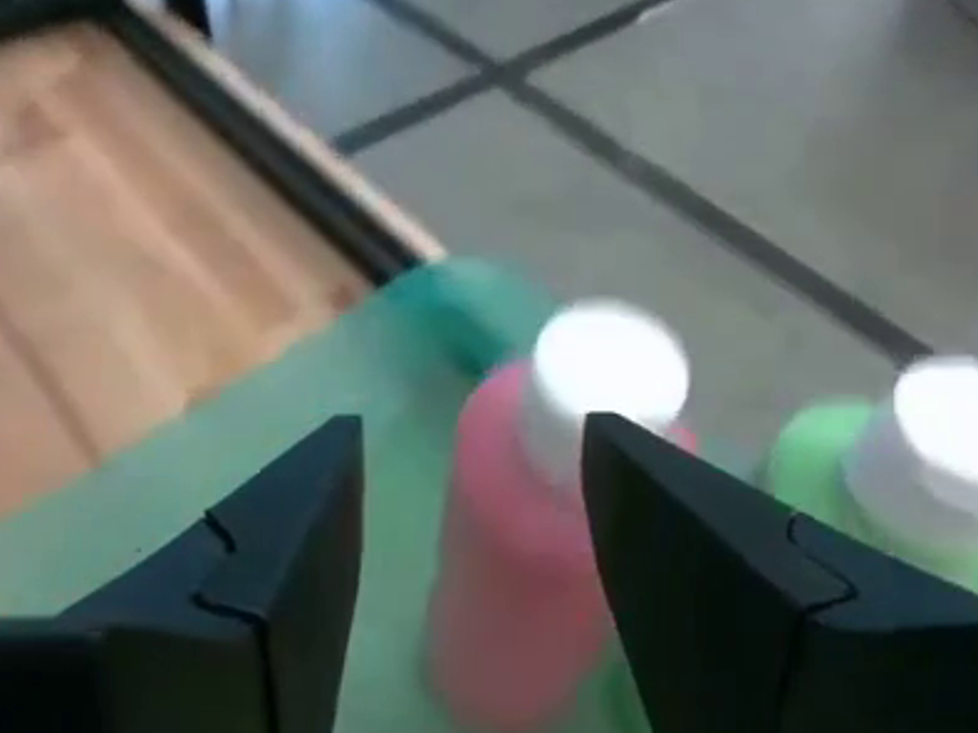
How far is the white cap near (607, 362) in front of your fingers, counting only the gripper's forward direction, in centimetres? 3.1 cm along the approach axis.
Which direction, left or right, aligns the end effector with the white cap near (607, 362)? That's right.
